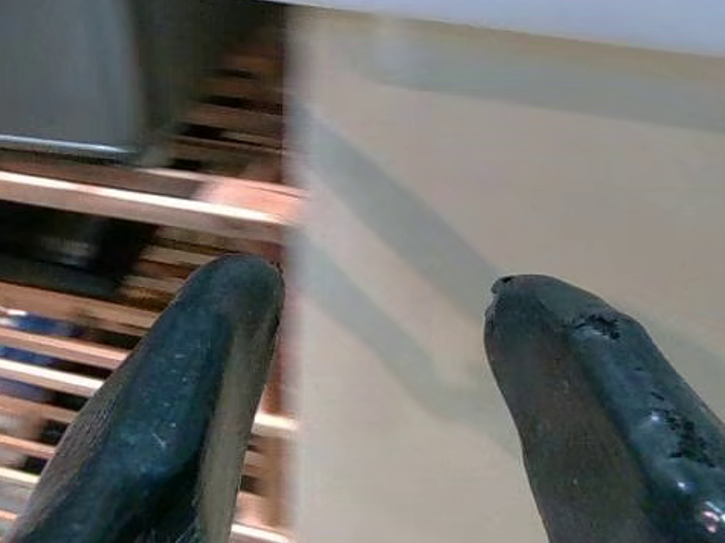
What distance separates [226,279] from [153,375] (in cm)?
2.2

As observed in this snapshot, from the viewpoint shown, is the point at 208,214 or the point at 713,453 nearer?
the point at 713,453

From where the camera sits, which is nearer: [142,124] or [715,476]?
[715,476]

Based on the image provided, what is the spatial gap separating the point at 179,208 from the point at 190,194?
0.011m

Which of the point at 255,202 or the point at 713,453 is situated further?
the point at 255,202

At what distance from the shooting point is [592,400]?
6.9cm

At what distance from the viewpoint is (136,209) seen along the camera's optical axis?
34.7 centimetres

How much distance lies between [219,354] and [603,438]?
0.137 feet

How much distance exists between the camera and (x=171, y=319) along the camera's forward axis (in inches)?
2.83

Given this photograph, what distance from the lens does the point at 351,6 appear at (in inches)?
8.07

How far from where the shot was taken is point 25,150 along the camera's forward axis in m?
0.346

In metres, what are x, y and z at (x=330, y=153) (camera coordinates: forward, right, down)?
(0.260, -0.014, -0.050)

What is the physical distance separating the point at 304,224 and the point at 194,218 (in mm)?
90

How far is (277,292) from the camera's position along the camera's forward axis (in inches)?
3.86

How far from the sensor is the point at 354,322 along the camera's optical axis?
1.062 feet

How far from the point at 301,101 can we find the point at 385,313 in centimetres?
11.8

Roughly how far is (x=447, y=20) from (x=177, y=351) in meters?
0.170

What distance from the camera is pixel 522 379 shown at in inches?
3.59

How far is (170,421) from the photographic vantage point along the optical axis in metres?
0.060

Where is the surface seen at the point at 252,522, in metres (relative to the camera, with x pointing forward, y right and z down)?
(0.530, -0.093, 0.210)

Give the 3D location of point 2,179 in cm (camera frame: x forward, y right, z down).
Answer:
(34.5, -20.8, -5.3)
